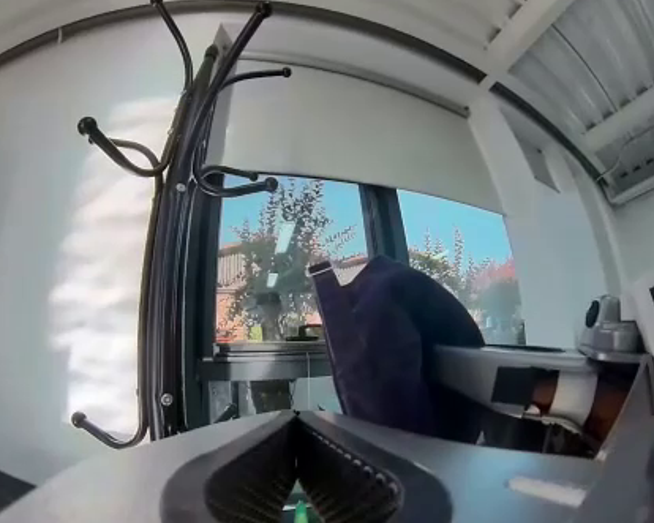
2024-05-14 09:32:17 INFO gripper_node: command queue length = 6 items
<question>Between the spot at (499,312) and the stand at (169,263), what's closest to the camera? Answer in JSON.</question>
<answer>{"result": "stand at (169,263)"}</answer>
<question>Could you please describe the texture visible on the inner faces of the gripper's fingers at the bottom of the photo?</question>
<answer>The inner faces have a ribbed, ridged texture.</answer>
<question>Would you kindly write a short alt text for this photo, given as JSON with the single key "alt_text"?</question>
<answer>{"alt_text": "Wide-angle indoor view from a gripper, with a coat rack on the left and trees visible through a window."}</answer>
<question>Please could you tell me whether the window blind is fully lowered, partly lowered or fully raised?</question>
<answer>Partly lowered</answer>
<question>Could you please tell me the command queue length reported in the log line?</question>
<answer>6 items</answer>
